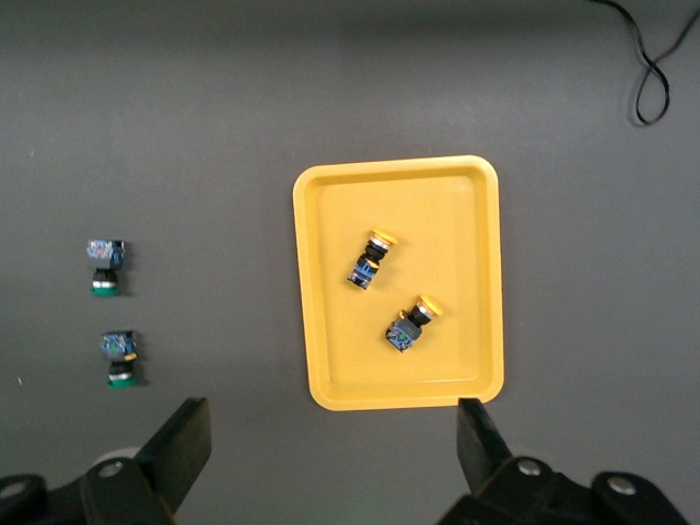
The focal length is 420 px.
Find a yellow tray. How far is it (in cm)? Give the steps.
Location: (435, 202)
Edges: (393, 161), (408, 406)
Apparent size = sqrt((408 - 393)^2 + (406 - 161)^2) = 245 px
Real size ≈ 33.1 cm
Depth = focal length * real size / apparent size = 420 * 33.1 / 245 = 56.7 cm
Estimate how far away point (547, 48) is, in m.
0.55
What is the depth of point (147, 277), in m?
0.61
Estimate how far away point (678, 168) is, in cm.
55.5
